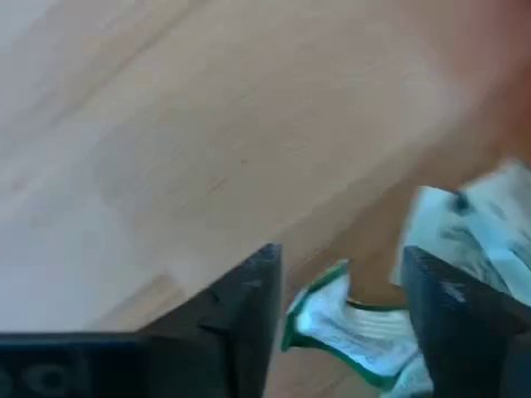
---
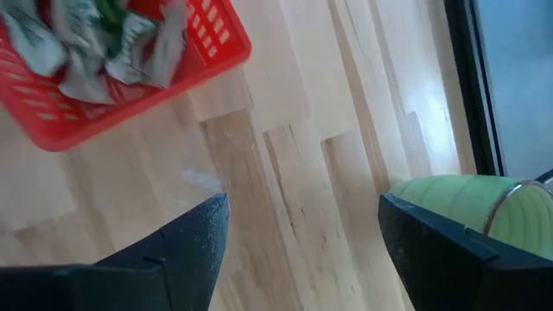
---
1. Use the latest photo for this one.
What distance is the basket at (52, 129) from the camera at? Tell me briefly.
The camera is separated from the basket at (52, 129) by 5.2 in.
